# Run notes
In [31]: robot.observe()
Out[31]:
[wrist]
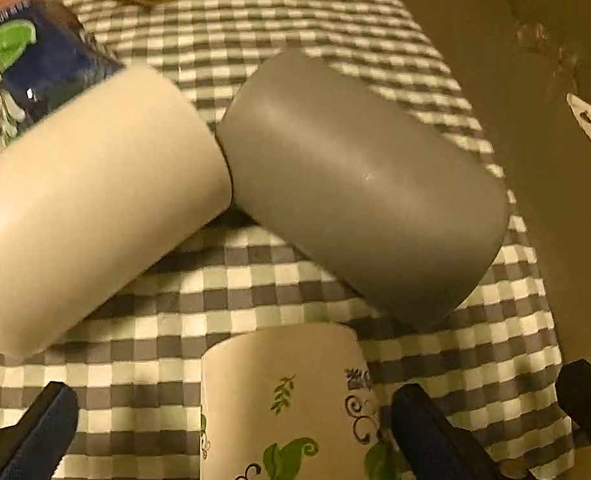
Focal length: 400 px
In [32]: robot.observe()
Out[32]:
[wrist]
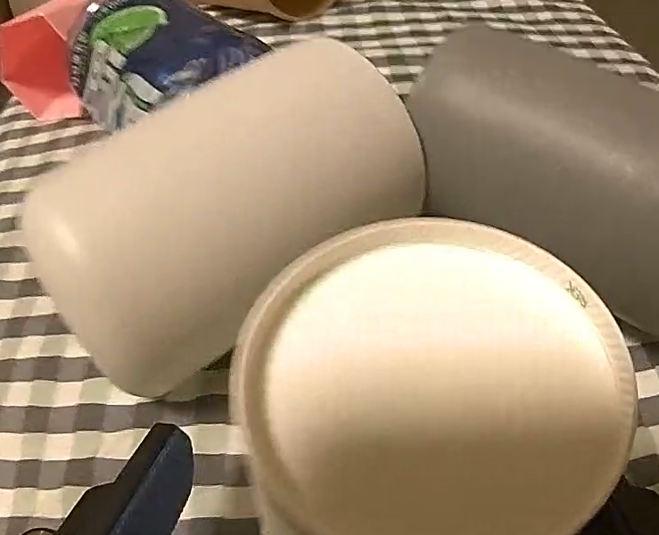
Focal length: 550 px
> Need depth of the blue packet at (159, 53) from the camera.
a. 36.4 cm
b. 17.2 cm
b
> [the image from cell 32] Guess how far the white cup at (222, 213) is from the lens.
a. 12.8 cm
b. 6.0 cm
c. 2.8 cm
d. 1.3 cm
a
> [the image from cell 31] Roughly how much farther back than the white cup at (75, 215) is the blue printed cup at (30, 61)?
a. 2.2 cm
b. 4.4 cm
a
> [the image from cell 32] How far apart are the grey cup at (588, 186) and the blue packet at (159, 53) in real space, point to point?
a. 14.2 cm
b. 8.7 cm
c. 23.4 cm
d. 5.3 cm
a
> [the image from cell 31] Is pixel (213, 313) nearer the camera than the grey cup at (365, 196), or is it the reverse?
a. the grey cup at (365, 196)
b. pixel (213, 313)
a
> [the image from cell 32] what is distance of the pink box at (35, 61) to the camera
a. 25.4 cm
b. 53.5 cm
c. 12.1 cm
a
